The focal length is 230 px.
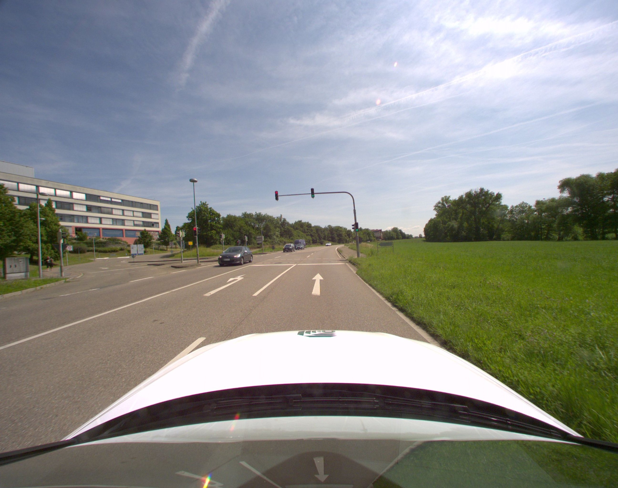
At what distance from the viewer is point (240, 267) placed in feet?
51.8

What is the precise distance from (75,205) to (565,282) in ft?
380

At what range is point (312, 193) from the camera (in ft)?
68.9

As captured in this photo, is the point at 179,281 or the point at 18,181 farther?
the point at 18,181

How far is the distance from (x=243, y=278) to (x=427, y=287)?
7435mm

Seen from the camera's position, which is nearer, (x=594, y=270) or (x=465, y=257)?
(x=594, y=270)

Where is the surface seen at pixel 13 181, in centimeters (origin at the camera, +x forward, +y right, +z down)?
(6672, -8638, -1727)

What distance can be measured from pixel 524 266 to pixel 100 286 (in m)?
20.0

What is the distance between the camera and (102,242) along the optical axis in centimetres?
7593

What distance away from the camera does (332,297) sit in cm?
652

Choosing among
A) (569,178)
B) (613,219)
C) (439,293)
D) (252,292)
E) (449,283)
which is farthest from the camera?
(569,178)

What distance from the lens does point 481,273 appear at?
881 cm

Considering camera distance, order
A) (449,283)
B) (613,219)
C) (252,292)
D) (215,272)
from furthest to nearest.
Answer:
(613,219) > (215,272) > (252,292) > (449,283)

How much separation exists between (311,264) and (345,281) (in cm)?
731

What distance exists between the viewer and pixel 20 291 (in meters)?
9.05

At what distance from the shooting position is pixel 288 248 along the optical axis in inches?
1724

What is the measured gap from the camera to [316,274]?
11094 millimetres

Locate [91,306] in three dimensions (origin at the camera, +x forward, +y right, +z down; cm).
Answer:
(609, -583, 166)

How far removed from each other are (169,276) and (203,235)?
165 ft

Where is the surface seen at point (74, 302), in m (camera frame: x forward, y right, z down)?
(6.70, -6.90, 1.72)

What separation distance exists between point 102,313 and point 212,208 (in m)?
62.7

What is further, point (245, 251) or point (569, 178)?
point (569, 178)

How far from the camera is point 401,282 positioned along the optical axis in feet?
22.8
